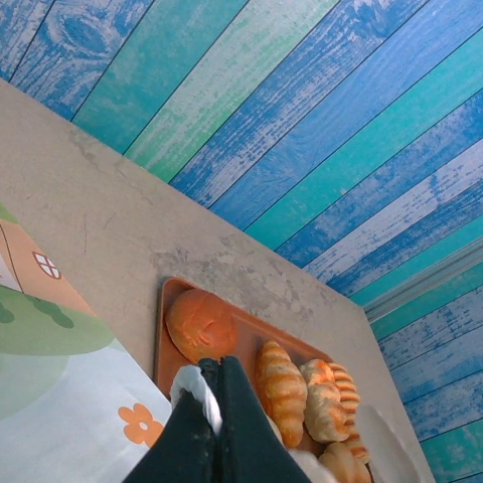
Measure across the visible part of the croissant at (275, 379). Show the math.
Real span ≈ 10.7 cm
Edges: (259, 351), (302, 426)
Span in the image = √((302 - 259)² + (426 - 351)²) = 86 px
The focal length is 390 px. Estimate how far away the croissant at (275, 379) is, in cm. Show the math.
Depth = focal length · real span / span in the image = 390 · 10.7 / 86 = 48.5 cm
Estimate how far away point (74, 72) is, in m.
0.553
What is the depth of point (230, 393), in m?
0.073
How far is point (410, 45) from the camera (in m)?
0.579
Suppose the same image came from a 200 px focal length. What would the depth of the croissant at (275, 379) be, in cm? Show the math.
Depth = focal length · real span / span in the image = 200 · 10.7 / 86 = 24.9 cm
